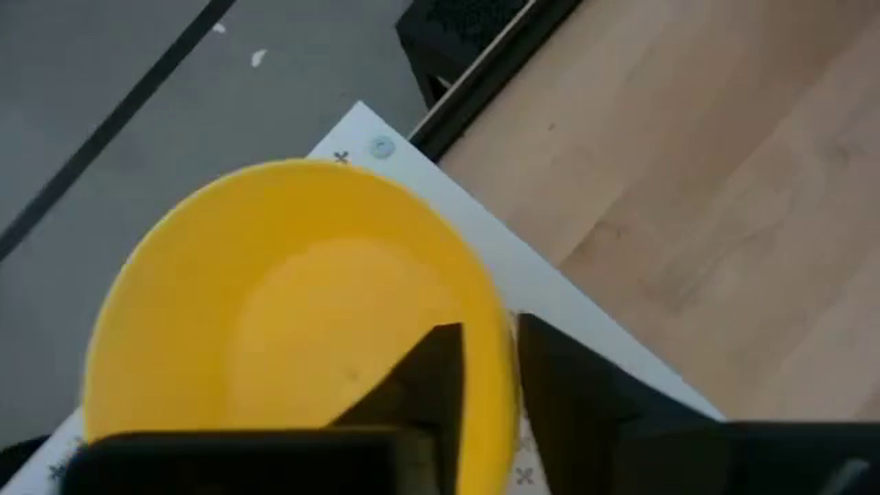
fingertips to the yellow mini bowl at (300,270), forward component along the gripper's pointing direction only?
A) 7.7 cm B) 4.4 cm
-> B) 4.4 cm
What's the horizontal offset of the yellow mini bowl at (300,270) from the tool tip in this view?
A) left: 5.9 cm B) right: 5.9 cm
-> A) left: 5.9 cm
